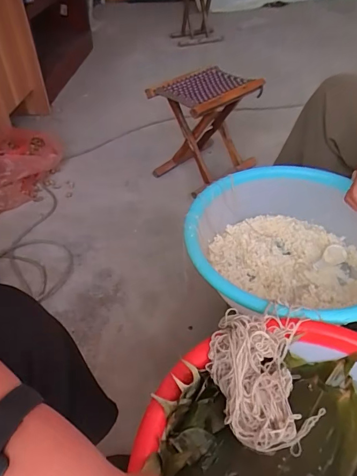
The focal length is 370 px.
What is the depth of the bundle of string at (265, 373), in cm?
43.9
